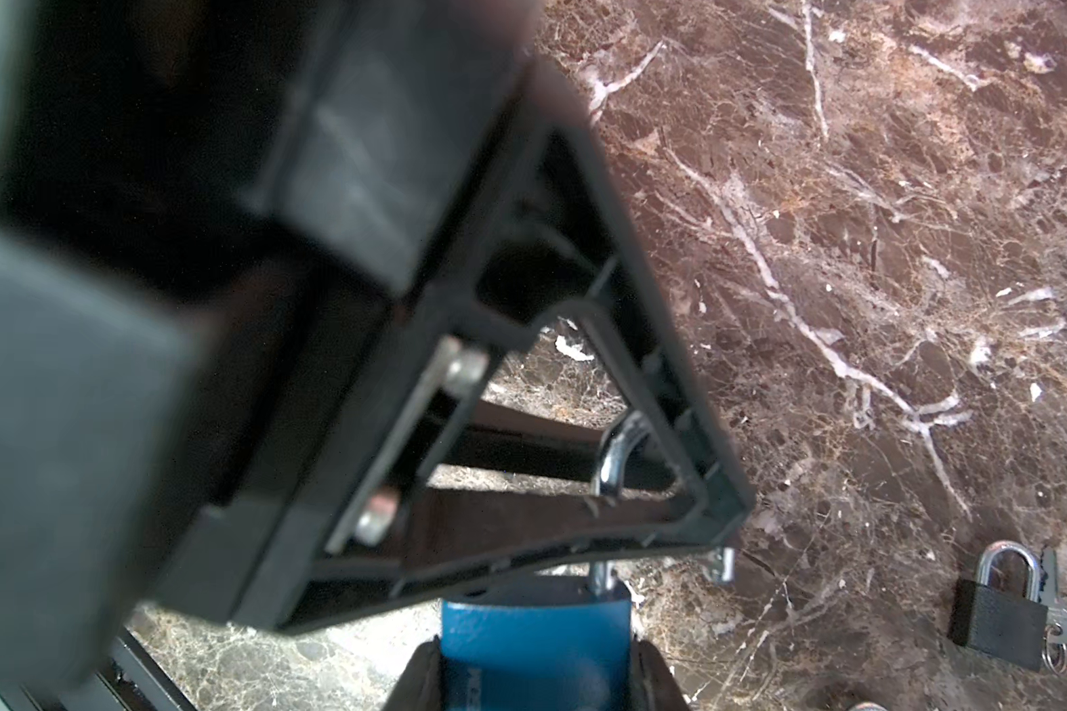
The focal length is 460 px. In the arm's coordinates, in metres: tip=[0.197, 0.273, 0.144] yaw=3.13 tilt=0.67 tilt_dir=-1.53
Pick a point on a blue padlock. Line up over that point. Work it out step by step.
Blue padlock: at (535, 682)
Spot straight below the gripper: (524, 667)
Gap right in the image ≈ 0.002 m
Gap up in the image ≈ 0.002 m
Image right, in the arm's axes = (cos(yaw), sin(yaw)) = (cos(3.13), sin(3.13)) = (-1.000, 0.012)
Image up, in the arm's axes = (-sin(yaw), cos(yaw)) = (-0.012, -1.000)
Move = gap right · image right + gap up · image up = 0.002 · (-1.000, 0.012) + 0.002 · (-0.012, -1.000) = (-0.002, -0.002) m
Goal = tip + move = (0.197, 0.273) + (-0.002, -0.002) = (0.195, 0.271) m
Distance to move = √((-0.002)² + (-0.002)²) = 0.003 m
Lined up before moving (within 0.02 m)? 0.003 < 0.02, so yes
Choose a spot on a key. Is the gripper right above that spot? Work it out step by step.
Key: at (1057, 619)
Spot straight below the gripper: (524, 667)
Gap right in the image ≈ 0.242 m
Gap up in the image ≈ -0.017 m, ignoring height (the point only appears above the landing spot because of the viewpoint)
Image right, in the arm's axes = (cos(yaw), sin(yaw)) = (cos(3.13), sin(3.13)) = (-1.000, 0.012)
Image up, in the arm's axes = (-sin(yaw), cos(yaw)) = (-0.012, -1.000)
Move = gap right · image right + gap up · image up = 0.242 · (-1.000, 0.012) + (-0.017) · (-0.012, -1.000) = (-0.242, 0.020) m
Goal = tip + move = (0.197, 0.273) + (-0.242, 0.020) = (-0.045, 0.293) m
Distance to move = √((-0.242)² + 0.020²) = 0.243 m
Lined up (within 0.02 m)? 0.243 ≥ 0.02, so no
